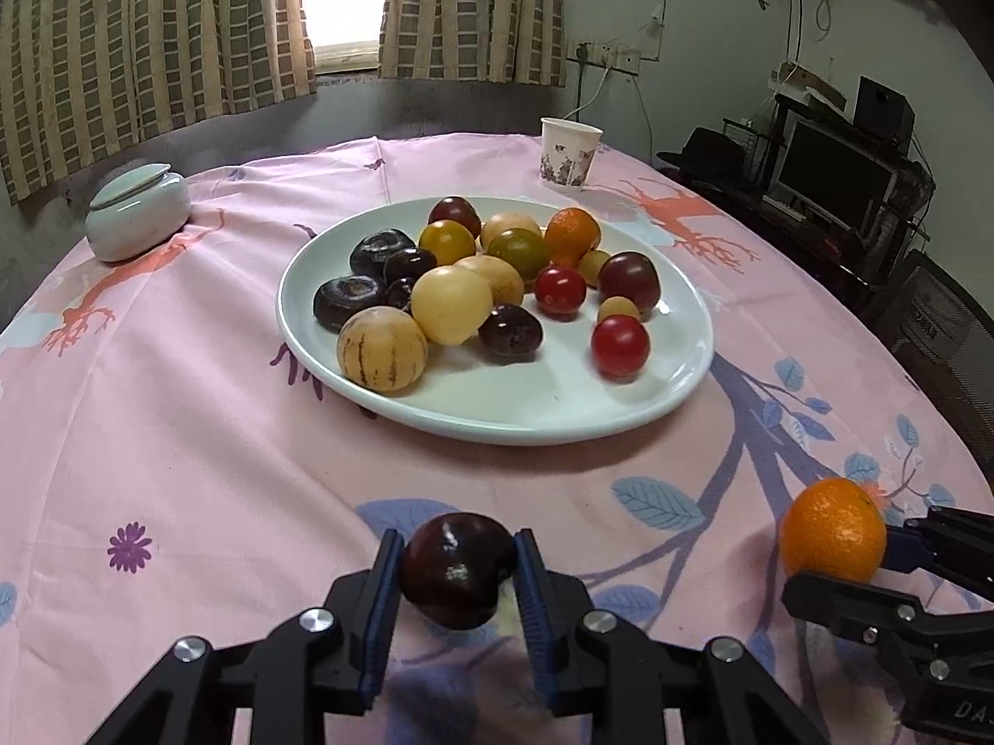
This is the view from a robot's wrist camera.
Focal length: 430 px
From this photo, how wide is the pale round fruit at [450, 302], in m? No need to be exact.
Something like 0.04 m.
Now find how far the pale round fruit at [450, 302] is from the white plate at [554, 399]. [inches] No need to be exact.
~3 in
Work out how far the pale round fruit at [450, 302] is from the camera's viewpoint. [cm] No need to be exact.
Roughly 19 cm from the viewpoint.
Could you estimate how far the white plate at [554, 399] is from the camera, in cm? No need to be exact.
21 cm or so.
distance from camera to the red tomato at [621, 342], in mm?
I'd say 201 mm.
